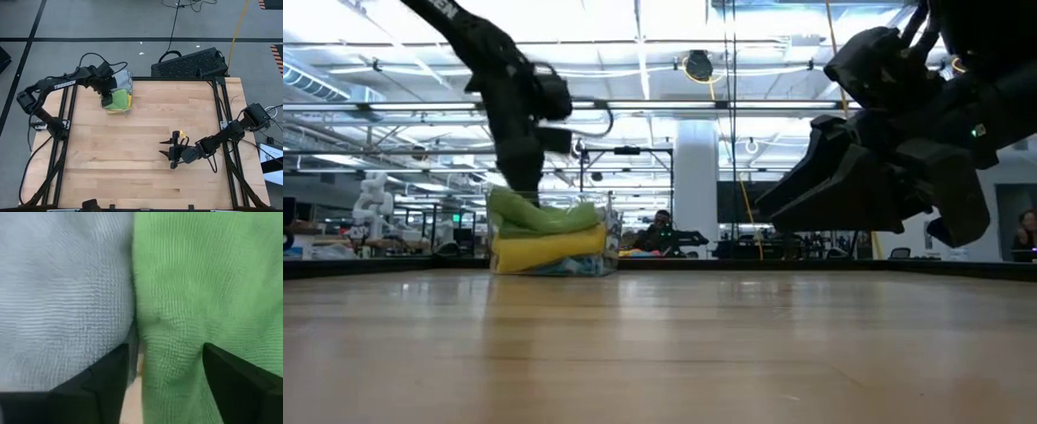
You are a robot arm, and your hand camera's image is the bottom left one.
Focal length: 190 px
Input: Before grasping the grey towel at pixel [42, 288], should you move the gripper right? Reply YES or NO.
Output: NO
